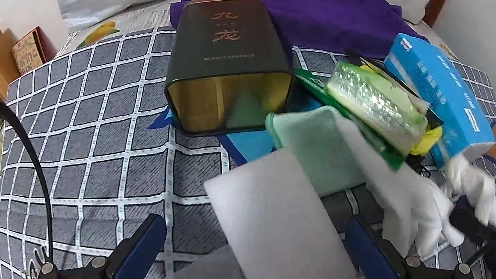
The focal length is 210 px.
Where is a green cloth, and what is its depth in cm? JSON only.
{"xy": [313, 136], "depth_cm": 14.0}
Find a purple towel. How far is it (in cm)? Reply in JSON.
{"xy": [375, 21], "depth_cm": 28.0}
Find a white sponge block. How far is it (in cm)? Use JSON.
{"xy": [291, 256], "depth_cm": 9.2}
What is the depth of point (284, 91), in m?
0.134
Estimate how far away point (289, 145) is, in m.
0.143
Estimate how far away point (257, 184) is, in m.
0.104
